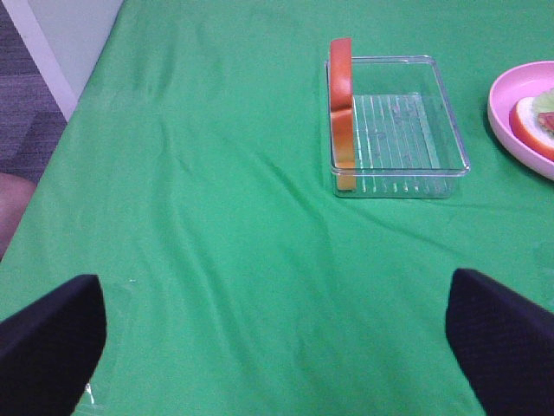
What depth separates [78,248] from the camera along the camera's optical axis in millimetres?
428

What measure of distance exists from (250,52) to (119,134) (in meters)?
0.233

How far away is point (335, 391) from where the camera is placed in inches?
13.19

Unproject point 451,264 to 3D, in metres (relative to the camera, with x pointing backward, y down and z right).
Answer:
(-0.401, 0.071, 0.164)

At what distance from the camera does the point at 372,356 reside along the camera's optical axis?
1.149ft

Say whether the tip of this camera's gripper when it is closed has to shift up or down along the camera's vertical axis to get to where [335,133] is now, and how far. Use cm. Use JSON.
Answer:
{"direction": "up", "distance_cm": 8.5}

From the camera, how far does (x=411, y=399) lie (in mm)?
330

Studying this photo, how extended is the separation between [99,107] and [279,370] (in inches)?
16.15

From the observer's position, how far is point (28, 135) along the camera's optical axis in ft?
5.637

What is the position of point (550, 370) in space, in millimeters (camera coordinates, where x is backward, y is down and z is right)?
(-81, 34, 52)

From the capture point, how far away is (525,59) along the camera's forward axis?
601 millimetres

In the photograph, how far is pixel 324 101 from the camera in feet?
1.832

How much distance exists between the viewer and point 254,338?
363 millimetres

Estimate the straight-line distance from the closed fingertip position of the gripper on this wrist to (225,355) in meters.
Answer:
0.261

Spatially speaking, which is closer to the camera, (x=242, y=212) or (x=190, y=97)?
(x=242, y=212)

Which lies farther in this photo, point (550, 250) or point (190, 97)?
point (190, 97)

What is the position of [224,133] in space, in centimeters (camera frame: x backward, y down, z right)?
(-52.7, -6.8, -6.3)

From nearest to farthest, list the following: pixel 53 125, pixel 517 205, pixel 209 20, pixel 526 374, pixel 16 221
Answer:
pixel 526 374, pixel 517 205, pixel 16 221, pixel 209 20, pixel 53 125

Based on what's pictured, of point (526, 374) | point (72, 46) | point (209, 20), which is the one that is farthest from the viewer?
point (209, 20)

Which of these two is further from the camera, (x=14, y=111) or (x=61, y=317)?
(x=14, y=111)

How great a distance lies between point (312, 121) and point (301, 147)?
49 mm

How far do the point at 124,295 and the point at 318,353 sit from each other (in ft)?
0.597

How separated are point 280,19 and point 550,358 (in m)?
0.688

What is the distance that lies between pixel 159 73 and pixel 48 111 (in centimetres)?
145.0

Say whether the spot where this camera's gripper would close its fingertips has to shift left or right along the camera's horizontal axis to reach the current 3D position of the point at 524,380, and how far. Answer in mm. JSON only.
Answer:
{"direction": "right", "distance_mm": 51}

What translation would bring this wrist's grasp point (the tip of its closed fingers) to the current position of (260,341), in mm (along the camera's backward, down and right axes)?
(-241, 97, -13)

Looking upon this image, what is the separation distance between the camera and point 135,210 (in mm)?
456
